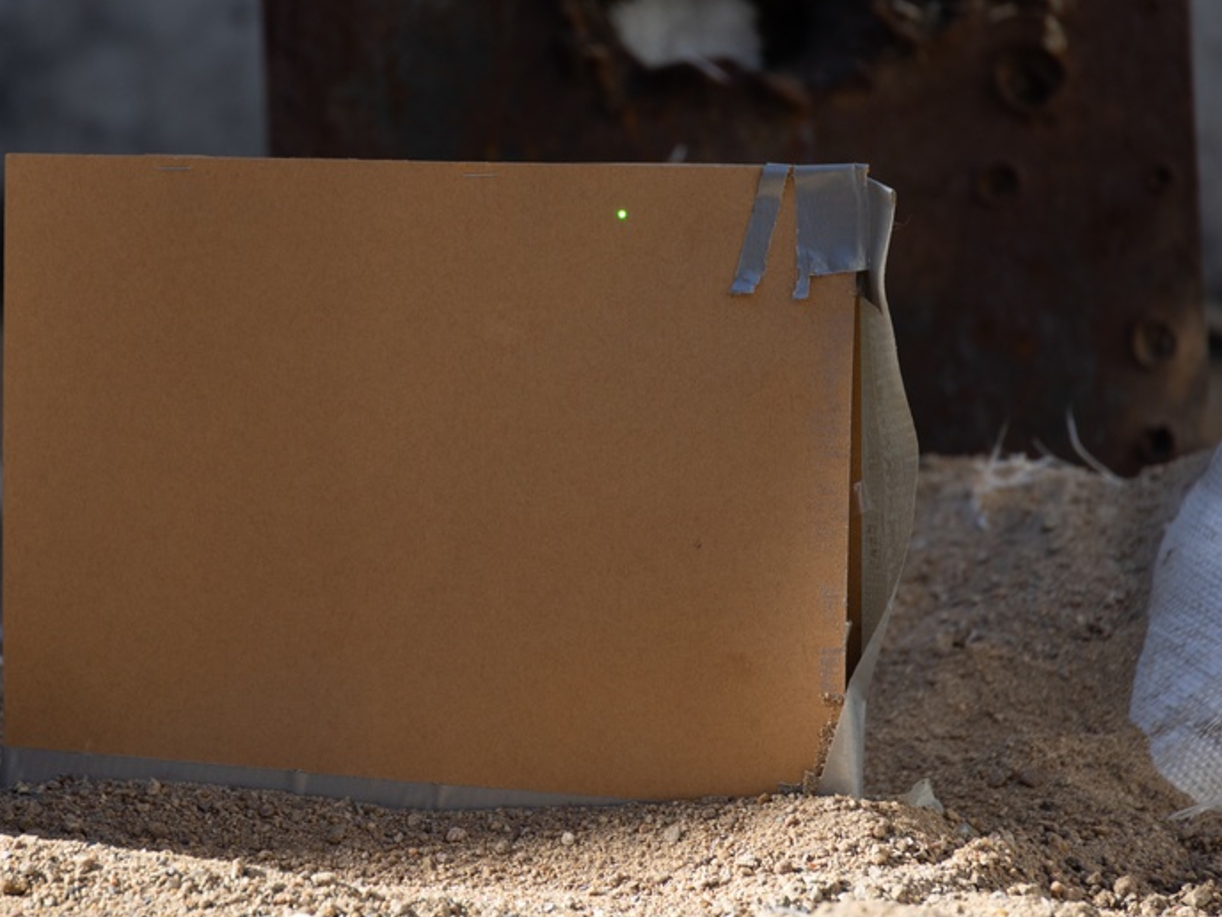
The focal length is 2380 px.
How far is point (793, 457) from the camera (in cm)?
92.2
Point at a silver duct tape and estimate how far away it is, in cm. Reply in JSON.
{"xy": [270, 779], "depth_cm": 96.5}
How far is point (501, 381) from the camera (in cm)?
93.7
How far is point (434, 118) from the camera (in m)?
1.497
